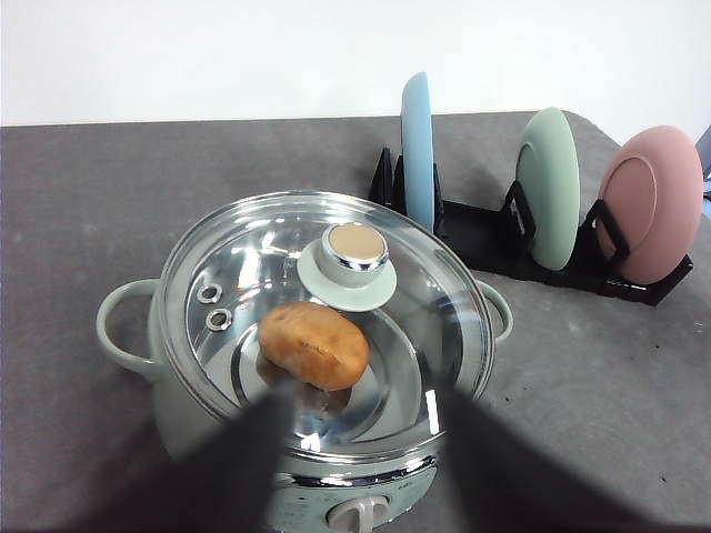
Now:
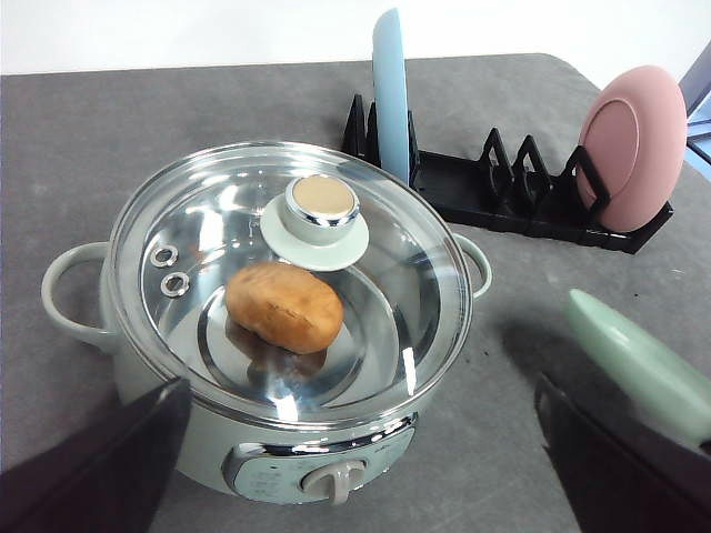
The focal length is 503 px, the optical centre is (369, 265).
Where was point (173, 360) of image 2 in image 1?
[213, 390]
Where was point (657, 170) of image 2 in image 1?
[674, 225]
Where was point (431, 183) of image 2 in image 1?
[454, 231]
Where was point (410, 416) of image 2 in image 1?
[433, 455]
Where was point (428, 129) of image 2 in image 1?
[452, 180]
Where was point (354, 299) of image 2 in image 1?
[379, 340]
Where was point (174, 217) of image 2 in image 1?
[219, 257]
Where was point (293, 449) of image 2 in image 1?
[321, 481]
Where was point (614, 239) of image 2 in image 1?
[635, 290]
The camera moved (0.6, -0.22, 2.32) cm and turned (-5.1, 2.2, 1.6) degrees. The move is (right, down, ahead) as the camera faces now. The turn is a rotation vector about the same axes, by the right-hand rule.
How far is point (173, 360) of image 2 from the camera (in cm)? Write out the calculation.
Same point in image 1: (213, 390)
Lens distortion: small
Without the rotation = (213, 390) rotated by (5.1, -2.2, -1.6) degrees = (198, 349)
Parallax in x = 198 - 173 = 25 px
Pixels from centre = 198 - 369 = -171 px
Depth = (focal length · move right - pixels from centre · move ahead) / parallax = (503 · 0.6 - (-171) · 2.32) / 25 = (301.8 - (-396.72)) / 25 = 698.52 / 25 = 27.9 cm
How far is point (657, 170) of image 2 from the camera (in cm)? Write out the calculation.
Same point in image 1: (674, 225)
Lens distortion: small
Without the rotation = (674, 225) rotated by (5.1, -2.2, -1.6) degrees = (650, 173)
Parallax in x = 650 - 657 = -7 px, too small to triangulate
Estimated depth ≈ 54.3 cm
